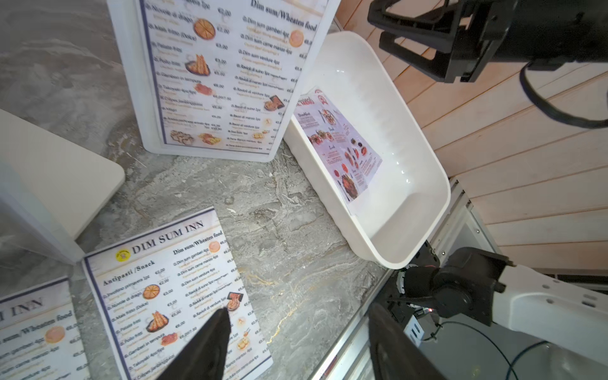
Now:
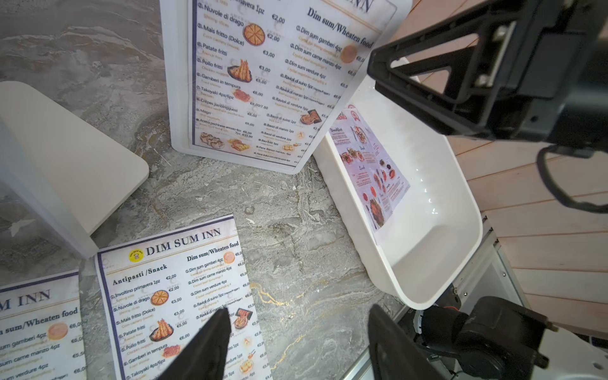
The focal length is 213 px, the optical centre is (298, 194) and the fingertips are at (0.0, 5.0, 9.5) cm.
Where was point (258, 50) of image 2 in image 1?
[211, 44]
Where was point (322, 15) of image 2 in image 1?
[264, 4]
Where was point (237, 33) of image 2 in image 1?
[188, 29]
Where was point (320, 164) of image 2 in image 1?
[292, 149]
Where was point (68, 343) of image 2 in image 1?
[67, 344]
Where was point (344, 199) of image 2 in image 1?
[317, 179]
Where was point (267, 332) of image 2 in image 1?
[259, 310]
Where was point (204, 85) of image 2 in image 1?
[165, 83]
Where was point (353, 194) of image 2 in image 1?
[324, 171]
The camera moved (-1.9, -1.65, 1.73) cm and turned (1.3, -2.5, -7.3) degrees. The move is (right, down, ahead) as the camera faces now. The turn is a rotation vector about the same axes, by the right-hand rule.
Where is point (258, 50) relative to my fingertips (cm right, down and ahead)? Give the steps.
Same point in image 1: (211, 44)
Lens distortion: small, but non-square pixels can throw off triangulation
Depth by eye ≈ 16.1 cm
Right of the camera ≈ -3.0 cm
Down from the camera ≈ -10.2 cm
Offset = (right, down, depth) - fingertips = (-3.0, -10.2, 16.1) - (0.0, 5.0, 9.5) = (-3.0, -15.2, 6.6) cm
If I closed now, would that point be between the fingertips? no
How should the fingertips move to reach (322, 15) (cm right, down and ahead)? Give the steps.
Same point in image 1: (264, 4)
Lens distortion: small, but non-square pixels can throw off triangulation
Depth by eye ≈ 14.2 cm
Right of the camera ≈ 1.6 cm
Down from the camera ≈ -11.2 cm
Offset = (right, down, depth) - fingertips = (1.6, -11.2, 14.2) - (0.0, 5.0, 9.5) = (1.6, -16.2, 4.7) cm
If I closed now, would that point be between the fingertips? no
